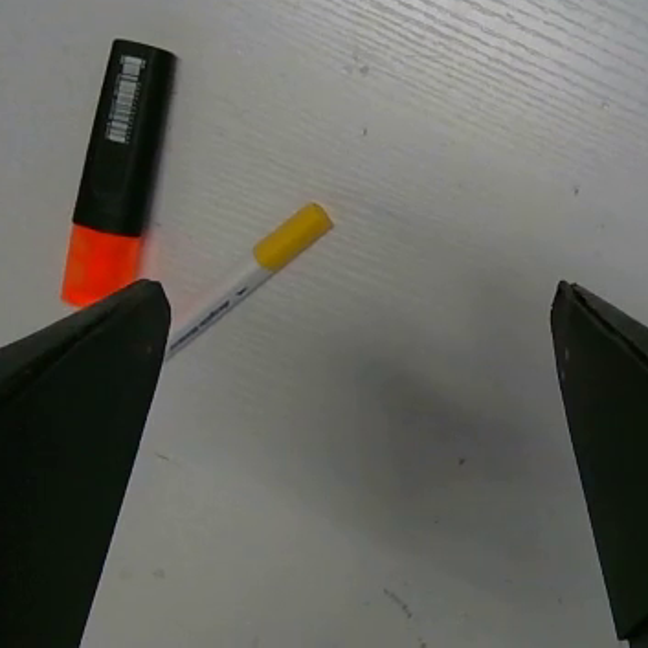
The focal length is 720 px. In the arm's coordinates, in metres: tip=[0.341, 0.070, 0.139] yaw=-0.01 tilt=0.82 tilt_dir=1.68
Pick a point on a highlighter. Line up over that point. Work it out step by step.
Highlighter: at (109, 217)
Spot straight below the gripper: (413, 236)
Offset right in the picture ≈ -0.115 m
Offset up in the picture ≈ 0.006 m
Picture right, in the arm's axes = (cos(yaw), sin(yaw)) = (cos(-0.01), sin(-0.01)) = (1.000, -0.010)
Picture up, in the arm's axes = (-sin(yaw), cos(yaw)) = (0.010, 1.000)
Move = offset right × picture right + offset up × picture up = -0.115 × (1.000, -0.010) + 0.006 × (0.010, 1.000) = (-0.115, 0.007) m
New position = tip + move = (0.341, 0.070) + (-0.115, 0.007) = (0.226, 0.077) m
Length of the move = √((-0.115)² + 0.007²) = 0.115 m
Already lined up (within 0.02 m)? 0.115 ≥ 0.02, so no
